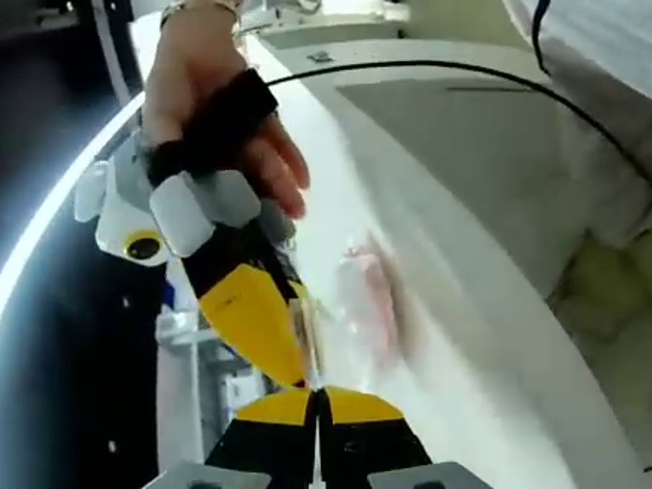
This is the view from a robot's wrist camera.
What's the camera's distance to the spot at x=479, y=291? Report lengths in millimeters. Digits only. 137
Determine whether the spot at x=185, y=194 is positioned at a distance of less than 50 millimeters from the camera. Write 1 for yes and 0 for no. 0
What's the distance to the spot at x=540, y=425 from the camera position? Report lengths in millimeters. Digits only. 93
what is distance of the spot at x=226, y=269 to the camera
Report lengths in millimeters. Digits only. 124
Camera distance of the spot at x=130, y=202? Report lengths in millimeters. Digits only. 142
